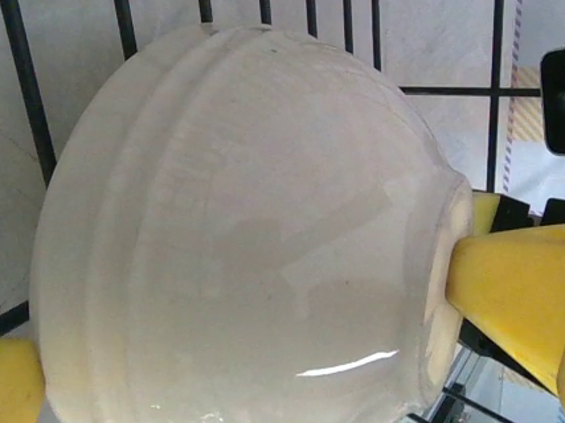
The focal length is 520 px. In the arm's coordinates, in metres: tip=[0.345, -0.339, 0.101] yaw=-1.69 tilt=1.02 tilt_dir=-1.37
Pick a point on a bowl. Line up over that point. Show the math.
Bowl: at (248, 261)
Where the gripper would land: (298, 364)
Offset right in the image ≈ -0.008 m
Offset up in the image ≈ 0.021 m
Image right, in the arm's axes = (cos(yaw), sin(yaw)) = (cos(-1.69), sin(-1.69)) = (-0.119, -0.993)
Image up, in the arm's axes = (-sin(yaw), cos(yaw)) = (0.993, -0.119)
Move = offset right × image right + offset up × image up = -0.008 × (-0.119, -0.993) + 0.021 × (0.993, -0.119) = (0.022, 0.005) m
New position = tip + move = (0.345, -0.339) + (0.022, 0.005) = (0.367, -0.334) m
Distance to move = √(0.022² + 0.005²) = 0.023 m
Lined up already (within 0.02 m)? 0.023 ≥ 0.02, so no
